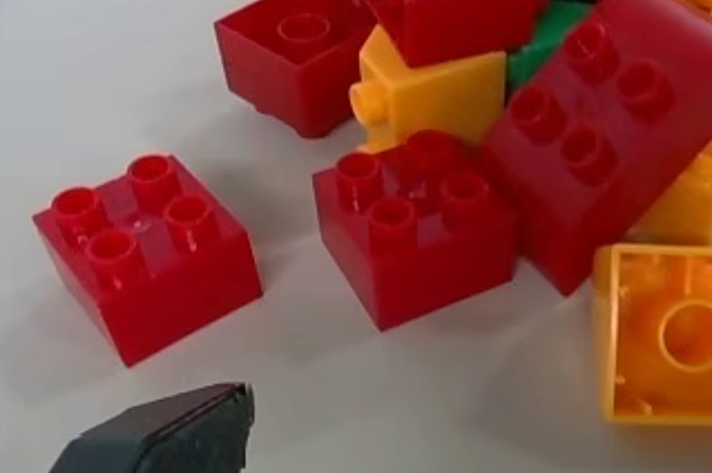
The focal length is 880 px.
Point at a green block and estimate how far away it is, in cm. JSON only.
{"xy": [543, 36], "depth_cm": 18.2}
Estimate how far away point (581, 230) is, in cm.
16.7
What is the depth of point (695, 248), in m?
0.154
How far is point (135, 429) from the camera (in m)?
0.079
